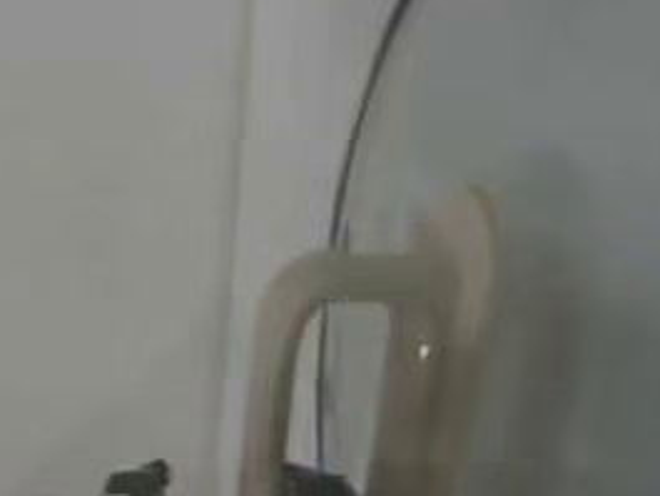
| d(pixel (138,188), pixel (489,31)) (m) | 0.31 |
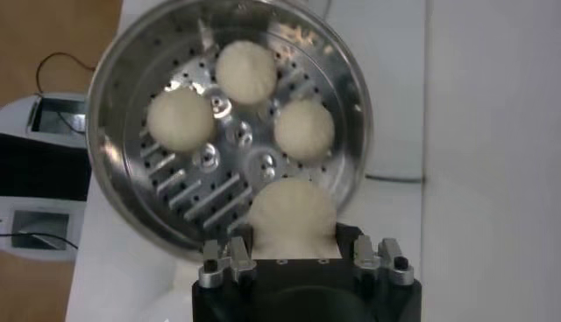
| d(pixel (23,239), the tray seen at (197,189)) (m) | 0.95 |
